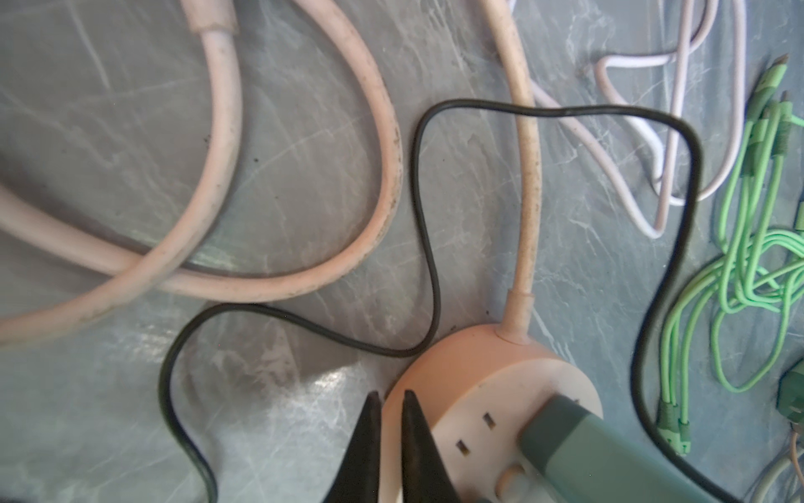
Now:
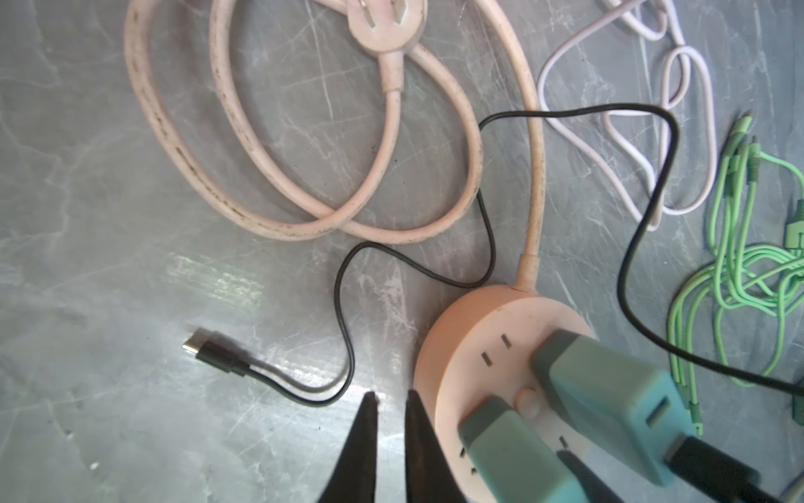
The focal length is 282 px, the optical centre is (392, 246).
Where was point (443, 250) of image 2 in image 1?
[356, 293]
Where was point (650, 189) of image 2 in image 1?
[654, 174]
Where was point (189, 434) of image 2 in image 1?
out of view
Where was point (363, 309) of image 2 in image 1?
[228, 400]
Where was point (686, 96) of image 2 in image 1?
[710, 36]
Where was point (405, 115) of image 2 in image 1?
[264, 77]
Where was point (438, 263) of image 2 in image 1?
[349, 314]
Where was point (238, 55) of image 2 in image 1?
out of view
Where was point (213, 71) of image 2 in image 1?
out of view
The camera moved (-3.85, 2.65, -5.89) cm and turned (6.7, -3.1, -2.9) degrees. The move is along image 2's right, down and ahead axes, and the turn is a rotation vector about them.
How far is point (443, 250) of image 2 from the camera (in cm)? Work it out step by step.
Same point in image 1: (356, 293)
Lens distortion: small
Corrected for the turn = (356, 293) rotated by (-6.7, 3.1, 2.9) degrees = (367, 326)
Disparity in x = 367 - 443 = -76 px
Pixels from centre = 367 - 392 = -25 px
Depth = (focal length × move right - pixels from centre × move ahead) / disparity = (282 × (-3.85) - (-25) × (-5.89)) / (-76) = (-1085.7 - 147.25) / (-76) = -1232.95 / (-76) = 16.2 cm
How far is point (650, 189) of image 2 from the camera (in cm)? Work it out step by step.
Same point in image 1: (654, 174)
Lens distortion: small
Corrected for the turn = (654, 174) rotated by (-6.7, 3.1, 2.9) degrees = (681, 219)
Disparity in x = 681 - 650 = 31 px
Pixels from centre = 681 - 392 = 289 px
Depth = (focal length × move right - pixels from centre × move ahead) / disparity = (282 × (-3.85) - 289 × (-5.89)) / 31 = (-1085.7 - (-1702.21)) / 31 = 616.51 / 31 = 19.9 cm
